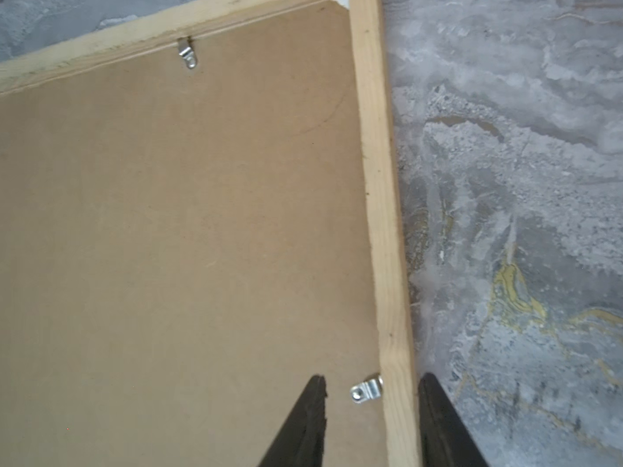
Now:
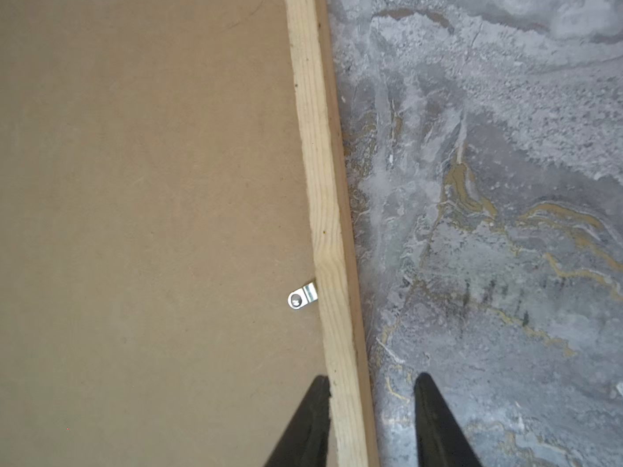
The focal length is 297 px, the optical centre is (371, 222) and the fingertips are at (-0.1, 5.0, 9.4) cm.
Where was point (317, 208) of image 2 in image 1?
[384, 310]
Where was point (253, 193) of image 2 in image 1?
[319, 286]
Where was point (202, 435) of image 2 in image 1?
out of view
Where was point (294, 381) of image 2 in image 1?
out of view
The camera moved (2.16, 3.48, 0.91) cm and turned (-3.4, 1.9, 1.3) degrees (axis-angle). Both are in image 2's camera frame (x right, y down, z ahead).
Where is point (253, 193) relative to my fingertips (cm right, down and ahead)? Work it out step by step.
In image 1: (319, 286)
Lens distortion: small, but non-square pixels can throw off triangulation
Estimated depth ≈ 14.6 cm
Right of the camera = (x − centre x) × depth ÷ focal length = (253 − 371) × 14.6 ÷ 297 = -5.8 cm
Down from the camera = (y − centre y) × depth ÷ focal length = (193 − 222) × 14.6 ÷ 297 = -1.4 cm
From the fingertips = (right, down, depth) − fingertips = (-5.8, -1.4, 14.6) − (-0.1, 5.0, 9.4) = (-5.7, -6.4, 5.2) cm
Between the fingers? no
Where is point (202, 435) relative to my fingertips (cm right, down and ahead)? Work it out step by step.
In image 1: out of view, so can't triangulate
Estimated depth ≈ 15.2 cm
Right of the camera ≈ -8.6 cm
Down from the camera ≈ 10.3 cm
From the fingertips = (right, down, depth) − fingertips = (-8.6, 10.3, 15.2) − (-0.1, 5.0, 9.4) = (-8.5, 5.3, 5.8) cm
Between the fingers? no
